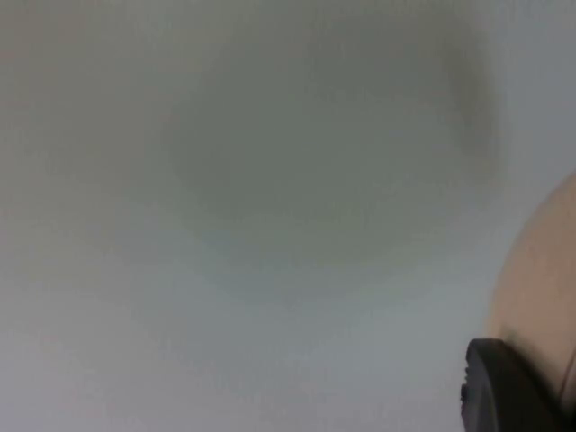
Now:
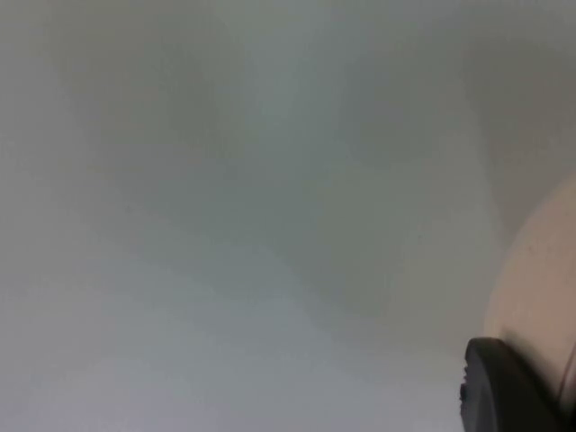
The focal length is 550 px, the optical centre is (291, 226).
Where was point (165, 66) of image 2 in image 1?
[209, 169]
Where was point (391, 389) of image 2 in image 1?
[383, 420]
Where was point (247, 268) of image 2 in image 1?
[272, 330]
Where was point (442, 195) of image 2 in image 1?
[426, 270]
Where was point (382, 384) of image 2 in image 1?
[377, 417]
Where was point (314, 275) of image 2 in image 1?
[326, 334]
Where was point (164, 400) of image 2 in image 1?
out of view
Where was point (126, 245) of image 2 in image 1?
[172, 315]
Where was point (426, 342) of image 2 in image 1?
[410, 382]
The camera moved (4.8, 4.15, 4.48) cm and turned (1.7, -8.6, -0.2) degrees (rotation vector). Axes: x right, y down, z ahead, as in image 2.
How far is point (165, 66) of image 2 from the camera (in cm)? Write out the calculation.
Same point in image 1: (209, 169)
Lens distortion: small
Corrected for the turn = (209, 169) rotated by (-1.7, 8.6, 0.2) degrees = (292, 186)
Shift in x = 292 - 165 = 127 px
Pixels from centre = 292 - 291 = 1 px
Depth = (focal length * move right - pixels from centre * move ahead) / shift = (550 * 4.8 - 1 * 4.48) / 127 = (2640 - 4.48) / 127 = 2635.52 / 127 = 20.8 cm
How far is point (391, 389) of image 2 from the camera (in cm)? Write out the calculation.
Same point in image 1: (383, 420)
Lens distortion: small
Corrected for the turn = (383, 420) rotated by (-1.7, 8.6, 0.2) degrees = (472, 447)
Shift in x = 472 - 391 = 81 px
Pixels from centre = 472 - 291 = 181 px
Depth = (focal length * move right - pixels from centre * move ahead) / shift = (550 * 4.8 - 181 * 4.48) / 81 = (2640 - 810.88) / 81 = 1829.12 / 81 = 22.6 cm
